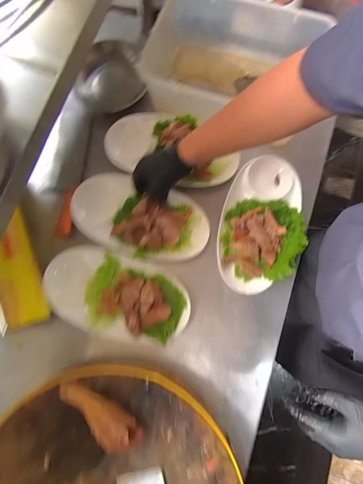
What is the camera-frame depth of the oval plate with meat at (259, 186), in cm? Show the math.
Opposite edges: (282, 158), (230, 289)
Physical span across the view ≈ 30.7 cm
Apparent span = √((282 − 230)² + (289 − 158)²) = 141 px
Focal length ≈ 270 px
Depth = focal length × physical span ÷ apparent span = 270 × 30.7 ÷ 141 = 58.8 cm
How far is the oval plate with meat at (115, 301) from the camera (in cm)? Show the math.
Opposite edges: (44, 273), (189, 319)
Physical span across the view ≈ 31.6 cm
Apparent span = √((189 − 44)² + (319 − 273)²) = 152 px
Depth = focal length × physical span ÷ apparent span = 270 × 31.6 ÷ 152 = 56.1 cm
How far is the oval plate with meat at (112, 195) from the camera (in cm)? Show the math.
Opposite edges: (71, 196), (208, 241)
Physical span across the view ≈ 31.1 cm
Apparent span = √((208 − 71)² + (241 − 196)²) = 144 px
Depth = focal length × physical span ÷ apparent span = 270 × 31.1 ÷ 144 = 58.3 cm
